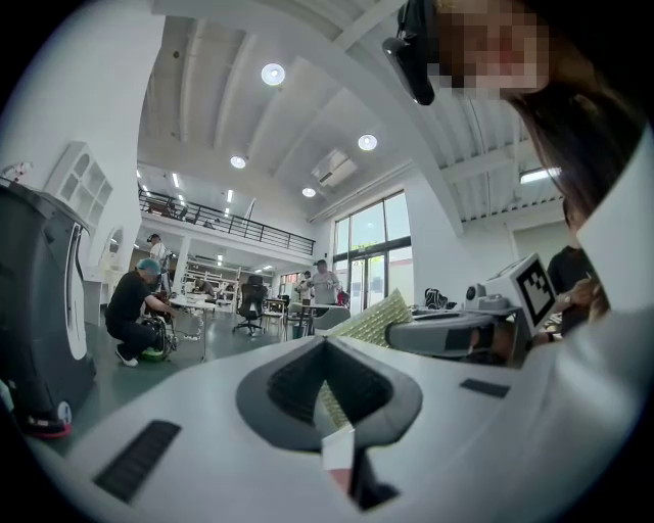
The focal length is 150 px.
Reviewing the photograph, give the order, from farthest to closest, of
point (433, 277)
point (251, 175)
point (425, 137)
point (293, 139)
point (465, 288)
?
point (251, 175), point (293, 139), point (433, 277), point (465, 288), point (425, 137)

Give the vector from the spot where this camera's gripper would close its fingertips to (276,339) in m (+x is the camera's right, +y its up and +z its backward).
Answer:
(-0.896, -1.397, -2.495)

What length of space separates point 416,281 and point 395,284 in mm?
800

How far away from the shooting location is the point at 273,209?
6276mm

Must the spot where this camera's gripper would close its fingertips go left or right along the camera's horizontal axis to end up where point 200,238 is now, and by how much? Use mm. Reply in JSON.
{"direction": "left", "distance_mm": 4186}

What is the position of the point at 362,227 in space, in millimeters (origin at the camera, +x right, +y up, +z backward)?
(1440, 1306, -5719)

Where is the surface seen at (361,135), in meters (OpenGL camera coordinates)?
(1.078, 3.713, -3.726)

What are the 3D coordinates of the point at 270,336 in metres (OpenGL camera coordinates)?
(-1.057, -1.472, -2.745)

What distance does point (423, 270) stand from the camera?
3375mm

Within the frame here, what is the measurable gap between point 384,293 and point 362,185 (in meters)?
3.665

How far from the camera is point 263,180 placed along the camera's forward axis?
5.822 metres

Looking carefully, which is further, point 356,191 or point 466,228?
point 356,191

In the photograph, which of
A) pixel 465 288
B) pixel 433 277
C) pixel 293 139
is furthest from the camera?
pixel 293 139

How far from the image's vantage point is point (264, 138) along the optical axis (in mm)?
4258

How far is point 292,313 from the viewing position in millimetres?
2884

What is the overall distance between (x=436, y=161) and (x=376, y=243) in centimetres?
363.4

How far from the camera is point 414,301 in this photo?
340.3cm

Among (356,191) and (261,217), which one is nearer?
(356,191)

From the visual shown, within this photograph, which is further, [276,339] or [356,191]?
[356,191]

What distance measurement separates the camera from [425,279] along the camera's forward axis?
3293 millimetres

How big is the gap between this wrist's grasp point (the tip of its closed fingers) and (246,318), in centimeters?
316.3

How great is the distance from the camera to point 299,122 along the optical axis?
3.740 m

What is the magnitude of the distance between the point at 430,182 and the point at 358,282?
418.2cm

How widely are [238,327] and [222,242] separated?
11.340 feet

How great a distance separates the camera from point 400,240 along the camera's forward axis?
14.212 feet

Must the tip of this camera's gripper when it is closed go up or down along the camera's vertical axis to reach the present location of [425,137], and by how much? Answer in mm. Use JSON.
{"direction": "up", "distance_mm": 1423}

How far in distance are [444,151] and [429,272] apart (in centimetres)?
270.1
